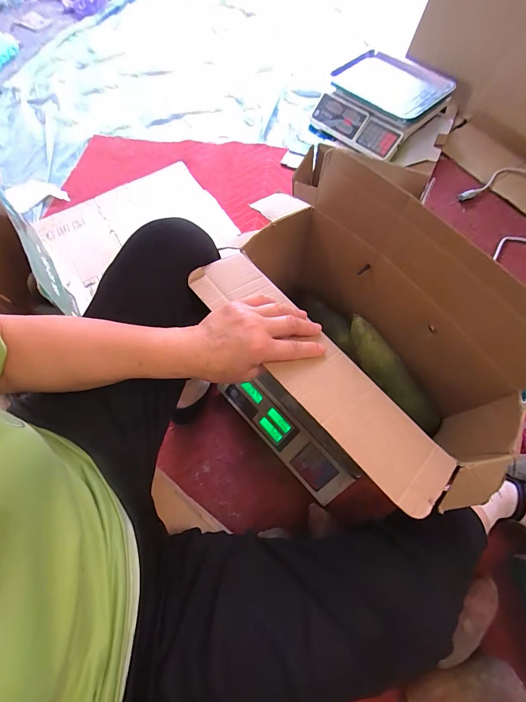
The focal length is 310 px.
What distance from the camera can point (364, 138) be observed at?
1.014 m

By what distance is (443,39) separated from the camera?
1.158 metres

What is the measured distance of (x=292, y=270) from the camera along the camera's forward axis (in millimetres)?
530

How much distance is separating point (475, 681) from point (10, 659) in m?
0.635

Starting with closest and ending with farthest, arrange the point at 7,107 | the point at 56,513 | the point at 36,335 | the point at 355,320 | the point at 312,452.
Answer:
the point at 56,513 → the point at 36,335 → the point at 355,320 → the point at 312,452 → the point at 7,107

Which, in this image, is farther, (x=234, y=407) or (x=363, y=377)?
(x=234, y=407)

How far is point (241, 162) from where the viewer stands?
3.403 ft

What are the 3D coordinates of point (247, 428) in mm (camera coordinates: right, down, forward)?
(-34, 171, 694)

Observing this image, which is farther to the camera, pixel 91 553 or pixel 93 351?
pixel 93 351

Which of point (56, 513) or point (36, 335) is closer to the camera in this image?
point (56, 513)

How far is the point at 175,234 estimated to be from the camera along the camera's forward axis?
1.284ft

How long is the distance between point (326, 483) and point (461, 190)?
94.8cm

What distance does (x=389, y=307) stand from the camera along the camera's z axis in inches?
18.63

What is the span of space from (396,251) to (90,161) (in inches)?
46.17

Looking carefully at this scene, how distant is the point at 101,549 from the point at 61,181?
1.220 metres

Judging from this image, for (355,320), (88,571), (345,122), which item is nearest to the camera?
(88,571)

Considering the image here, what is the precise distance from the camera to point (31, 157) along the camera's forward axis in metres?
1.125

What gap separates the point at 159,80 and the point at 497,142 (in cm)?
134.7

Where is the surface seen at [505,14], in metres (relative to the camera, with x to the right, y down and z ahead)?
(0.880, -1.221, 1.140)

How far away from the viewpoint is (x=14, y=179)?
109.4cm

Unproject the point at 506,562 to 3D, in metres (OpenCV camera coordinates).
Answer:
(0.455, 0.395, 0.587)

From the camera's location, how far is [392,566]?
0.323 metres

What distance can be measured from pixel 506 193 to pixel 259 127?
875 millimetres
